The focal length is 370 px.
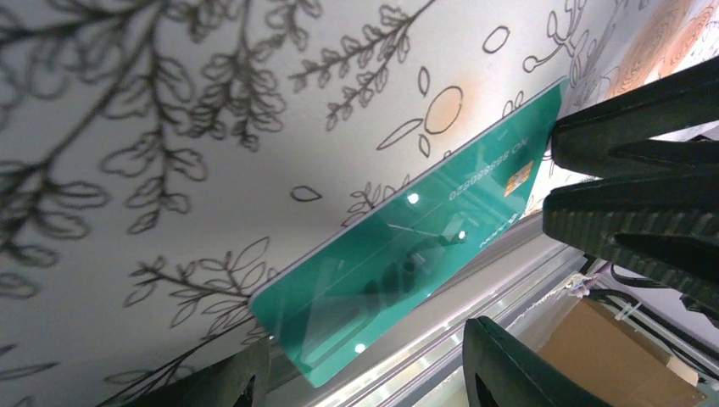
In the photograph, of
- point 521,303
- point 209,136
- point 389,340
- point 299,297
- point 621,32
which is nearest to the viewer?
point 209,136

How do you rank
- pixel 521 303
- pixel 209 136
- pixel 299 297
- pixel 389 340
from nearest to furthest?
pixel 209 136
pixel 299 297
pixel 389 340
pixel 521 303

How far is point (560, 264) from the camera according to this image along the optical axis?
24.6cm

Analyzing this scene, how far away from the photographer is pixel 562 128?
9.7 centimetres

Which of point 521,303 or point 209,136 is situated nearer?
point 209,136

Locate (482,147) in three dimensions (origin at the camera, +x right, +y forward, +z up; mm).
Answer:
(26, 79, 12)

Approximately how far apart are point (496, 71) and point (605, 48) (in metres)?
0.05

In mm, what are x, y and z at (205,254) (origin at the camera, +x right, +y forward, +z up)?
(-20, 47, -7)

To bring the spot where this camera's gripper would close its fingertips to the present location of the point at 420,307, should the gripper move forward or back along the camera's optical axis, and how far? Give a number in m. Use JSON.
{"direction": "forward", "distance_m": 0.035}

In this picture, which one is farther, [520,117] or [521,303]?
[521,303]

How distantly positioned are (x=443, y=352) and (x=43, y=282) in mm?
155

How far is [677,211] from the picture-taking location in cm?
6.8

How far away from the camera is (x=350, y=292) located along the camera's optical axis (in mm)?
77

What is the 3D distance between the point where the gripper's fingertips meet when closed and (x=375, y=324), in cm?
0.3

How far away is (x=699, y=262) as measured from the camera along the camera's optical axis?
81 millimetres

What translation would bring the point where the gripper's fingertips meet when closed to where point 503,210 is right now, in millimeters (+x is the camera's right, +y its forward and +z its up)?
(41, 14, 32)

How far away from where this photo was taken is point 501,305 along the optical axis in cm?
19.3

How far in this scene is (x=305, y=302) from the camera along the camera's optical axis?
2.71 inches

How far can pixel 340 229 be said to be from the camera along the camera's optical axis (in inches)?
2.48

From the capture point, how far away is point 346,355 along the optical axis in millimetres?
96

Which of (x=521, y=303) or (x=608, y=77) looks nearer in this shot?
(x=608, y=77)

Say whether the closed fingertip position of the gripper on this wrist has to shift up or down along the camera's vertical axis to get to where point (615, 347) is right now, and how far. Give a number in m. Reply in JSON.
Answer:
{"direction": "down", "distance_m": 0.236}

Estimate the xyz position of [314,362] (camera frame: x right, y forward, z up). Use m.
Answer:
(-0.011, 0.086, -0.038)

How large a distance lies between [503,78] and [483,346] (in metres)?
0.06

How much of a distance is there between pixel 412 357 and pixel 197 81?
129 millimetres

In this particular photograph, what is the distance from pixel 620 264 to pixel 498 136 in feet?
0.15

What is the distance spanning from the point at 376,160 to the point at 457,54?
0.02 meters
